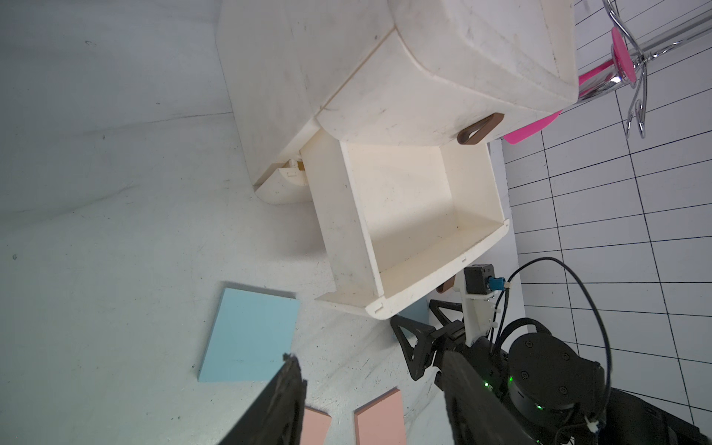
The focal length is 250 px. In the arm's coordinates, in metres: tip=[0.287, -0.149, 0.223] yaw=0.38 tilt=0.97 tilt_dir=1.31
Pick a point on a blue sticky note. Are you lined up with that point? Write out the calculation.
Blue sticky note: pixel (256, 320)
Going straight down, the gripper lands at: (232, 320)
Error right in the picture ≈ 0.021 m
Error up in the picture ≈ -0.001 m
Picture right, in the arm's axes = (cos(yaw), sin(yaw)) = (cos(0.38), sin(0.38)) = (0.929, 0.371)
Picture up, in the arm's axes = (-sin(yaw), cos(yaw)) = (-0.371, 0.929)
Move = error right · picture right + error up · picture up = 0.021 · (0.929, 0.371) + (-0.001) · (-0.371, 0.929) = (0.020, 0.007) m
Goal = tip + move = (0.287, -0.149) + (0.020, 0.007) = (0.307, -0.142) m
Length of the move = √(0.020² + 0.007²) = 0.021 m
Lined up (within 0.02 m)? 0.021 ≥ 0.02, so no
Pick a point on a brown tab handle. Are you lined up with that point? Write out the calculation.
Brown tab handle: pixel (483, 125)
Going straight down, the gripper lands at: (232, 320)
Error right in the picture ≈ 0.128 m
Error up in the picture ≈ 0.153 m
Picture right, in the arm's axes = (cos(yaw), sin(yaw)) = (cos(0.38), sin(0.38)) = (0.929, 0.371)
Picture up, in the arm's axes = (-sin(yaw), cos(yaw)) = (-0.371, 0.929)
Move = error right · picture right + error up · picture up = 0.128 · (0.929, 0.371) + 0.153 · (-0.371, 0.929) = (0.062, 0.190) m
Goal = tip + move = (0.287, -0.149) + (0.062, 0.190) = (0.349, 0.041) m
Length of the move = √(0.062² + 0.190²) = 0.200 m
Lined up (within 0.02 m)? 0.200 ≥ 0.02, so no
